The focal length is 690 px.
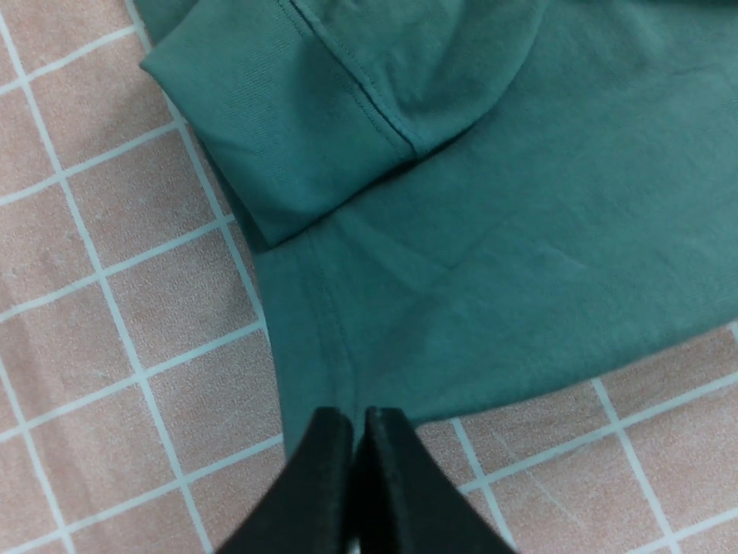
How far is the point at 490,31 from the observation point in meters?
0.232

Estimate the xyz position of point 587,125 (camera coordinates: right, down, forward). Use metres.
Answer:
(0.072, -0.050, 0.234)

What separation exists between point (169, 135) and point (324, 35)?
67 millimetres

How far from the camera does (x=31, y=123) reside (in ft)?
0.822

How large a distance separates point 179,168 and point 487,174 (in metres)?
0.108

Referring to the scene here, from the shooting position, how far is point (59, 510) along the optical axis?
0.241 metres

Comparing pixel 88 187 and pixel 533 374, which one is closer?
pixel 533 374

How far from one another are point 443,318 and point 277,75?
96 millimetres

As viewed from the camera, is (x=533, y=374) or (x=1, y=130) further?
(x=1, y=130)

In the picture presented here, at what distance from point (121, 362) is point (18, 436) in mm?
46

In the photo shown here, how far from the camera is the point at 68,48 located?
0.252 metres

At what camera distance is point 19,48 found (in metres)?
0.253

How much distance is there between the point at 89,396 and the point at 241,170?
3.85 inches

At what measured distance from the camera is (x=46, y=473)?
242 mm

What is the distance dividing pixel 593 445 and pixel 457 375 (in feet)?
0.170

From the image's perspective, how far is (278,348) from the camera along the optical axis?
0.238m

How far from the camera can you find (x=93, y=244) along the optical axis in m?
0.246

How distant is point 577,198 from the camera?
0.230 meters

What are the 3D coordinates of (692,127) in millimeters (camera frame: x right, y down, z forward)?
(103, -48, 228)

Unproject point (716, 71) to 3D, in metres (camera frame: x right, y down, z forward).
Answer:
(0.112, -0.067, 0.232)
